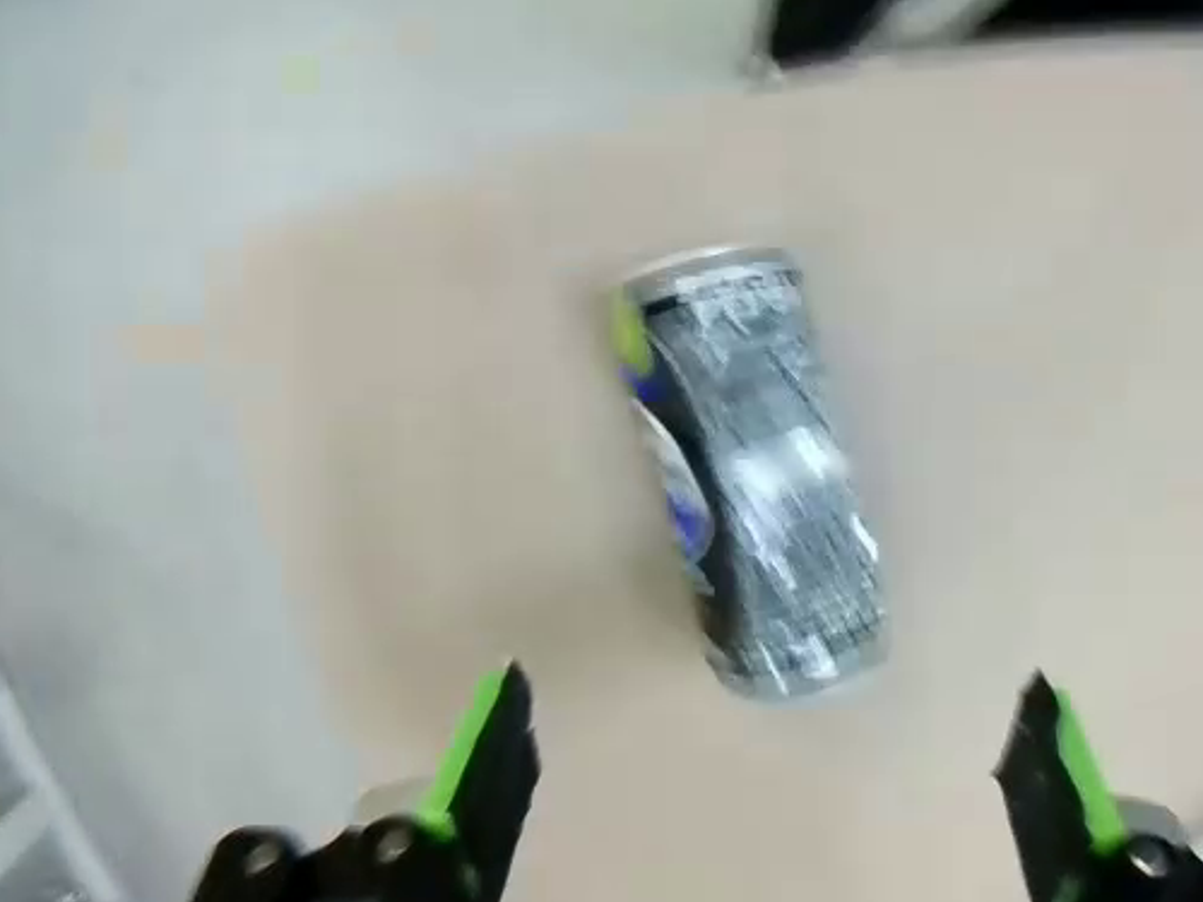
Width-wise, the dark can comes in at 4.8 centimeters.
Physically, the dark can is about 11.8 centimeters in length.
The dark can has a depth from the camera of 22.0 centimeters.
